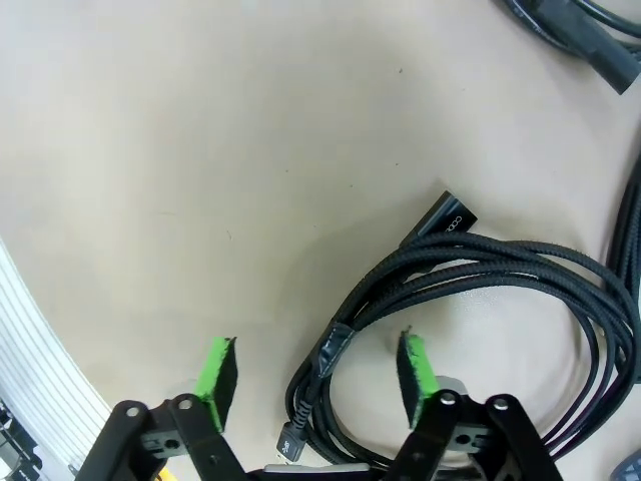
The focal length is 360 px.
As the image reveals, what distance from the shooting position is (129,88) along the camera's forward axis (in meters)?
0.14

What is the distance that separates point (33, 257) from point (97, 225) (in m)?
0.07

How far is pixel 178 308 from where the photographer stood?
17.1 cm

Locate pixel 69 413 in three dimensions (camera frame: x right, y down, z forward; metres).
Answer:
(-0.397, 0.262, 0.434)

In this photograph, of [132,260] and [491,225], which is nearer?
[491,225]

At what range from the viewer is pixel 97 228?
6.46 inches

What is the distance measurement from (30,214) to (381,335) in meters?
0.21

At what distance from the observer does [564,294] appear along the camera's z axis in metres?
0.12

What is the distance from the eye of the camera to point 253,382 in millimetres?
179

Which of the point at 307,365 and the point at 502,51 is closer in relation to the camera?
the point at 502,51

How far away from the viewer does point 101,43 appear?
0.14 meters

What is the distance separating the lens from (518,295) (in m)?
0.15

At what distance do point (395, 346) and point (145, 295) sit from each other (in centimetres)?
12.7

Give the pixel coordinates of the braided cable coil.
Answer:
(501, 291)

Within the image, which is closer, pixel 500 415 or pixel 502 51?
pixel 500 415

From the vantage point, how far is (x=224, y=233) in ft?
0.51

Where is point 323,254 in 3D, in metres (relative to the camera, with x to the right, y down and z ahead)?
(0.001, 0.002, 0.154)

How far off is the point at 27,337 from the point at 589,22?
649 mm
